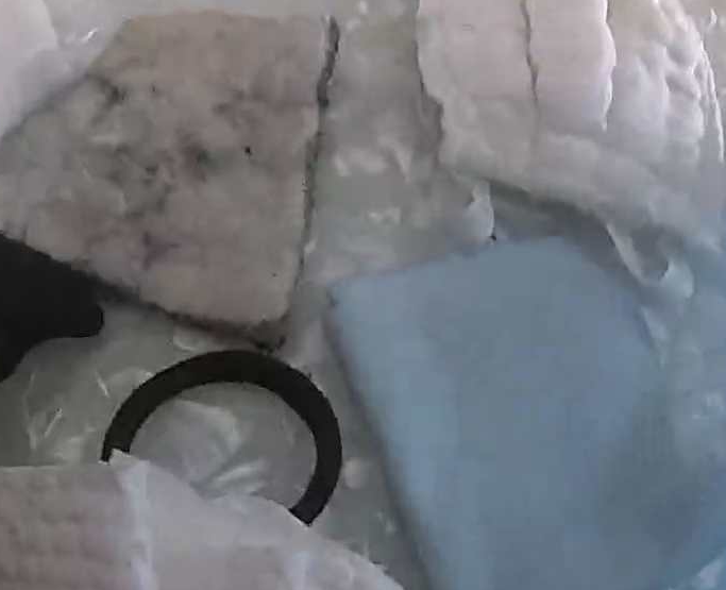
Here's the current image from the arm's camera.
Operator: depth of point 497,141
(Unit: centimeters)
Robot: Approximately 16.7 centimeters
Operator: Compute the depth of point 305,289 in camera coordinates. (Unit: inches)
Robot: Approximately 5.7 inches
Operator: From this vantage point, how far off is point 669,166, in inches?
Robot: Approximately 6.7 inches
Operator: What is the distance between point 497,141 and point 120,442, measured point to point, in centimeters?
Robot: Approximately 11.9 centimeters
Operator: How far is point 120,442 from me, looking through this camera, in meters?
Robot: Approximately 0.128 meters
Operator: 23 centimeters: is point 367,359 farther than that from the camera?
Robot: No
